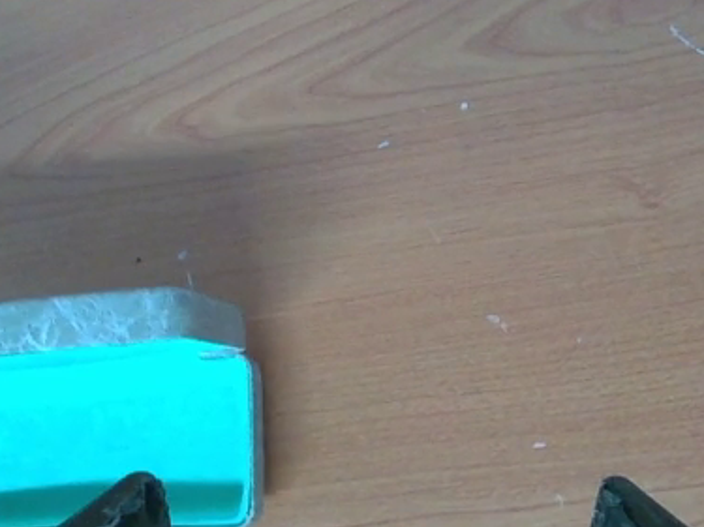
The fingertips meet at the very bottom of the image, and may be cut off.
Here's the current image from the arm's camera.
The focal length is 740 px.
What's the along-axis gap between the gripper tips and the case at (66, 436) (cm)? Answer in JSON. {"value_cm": 16}
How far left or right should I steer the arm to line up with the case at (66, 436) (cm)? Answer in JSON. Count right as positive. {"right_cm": -13}
